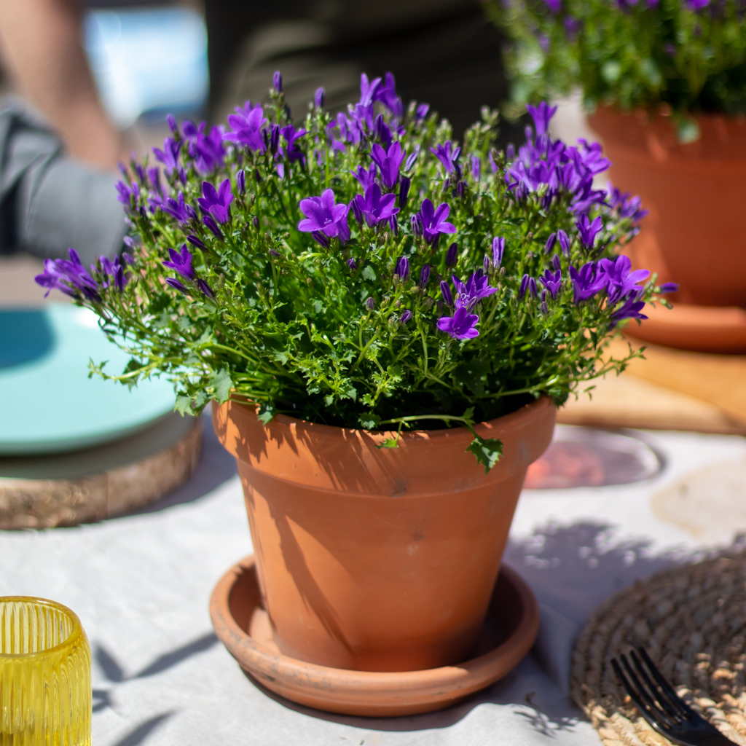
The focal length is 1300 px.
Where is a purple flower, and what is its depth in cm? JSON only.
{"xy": [68, 277], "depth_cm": 53.0}
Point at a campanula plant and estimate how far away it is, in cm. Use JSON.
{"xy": [364, 267], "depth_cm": 49.4}
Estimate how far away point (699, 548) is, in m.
0.679
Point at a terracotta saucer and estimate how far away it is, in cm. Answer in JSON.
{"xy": [364, 685], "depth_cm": 53.0}
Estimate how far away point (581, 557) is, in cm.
67.6
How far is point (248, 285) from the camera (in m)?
0.515
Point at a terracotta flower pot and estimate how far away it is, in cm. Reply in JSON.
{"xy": [377, 532], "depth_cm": 52.9}
